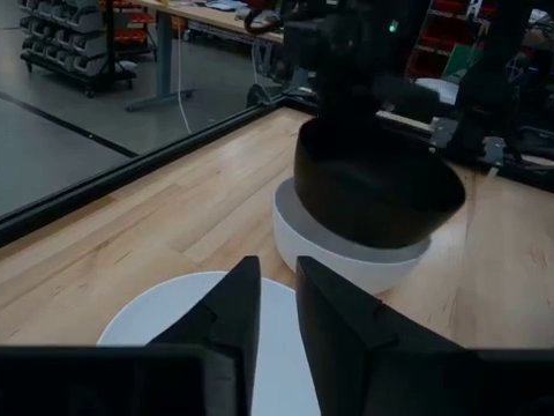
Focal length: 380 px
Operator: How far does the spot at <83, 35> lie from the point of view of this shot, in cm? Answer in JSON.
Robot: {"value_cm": 285.0}
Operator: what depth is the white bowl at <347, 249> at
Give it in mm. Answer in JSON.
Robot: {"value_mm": 334}
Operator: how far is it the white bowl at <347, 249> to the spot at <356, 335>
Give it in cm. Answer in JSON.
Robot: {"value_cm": 27.5}
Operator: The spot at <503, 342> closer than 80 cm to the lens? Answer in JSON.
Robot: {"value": true}
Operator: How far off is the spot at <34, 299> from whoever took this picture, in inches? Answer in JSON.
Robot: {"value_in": 11.1}
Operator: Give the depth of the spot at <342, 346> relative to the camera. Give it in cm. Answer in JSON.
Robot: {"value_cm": 6.9}
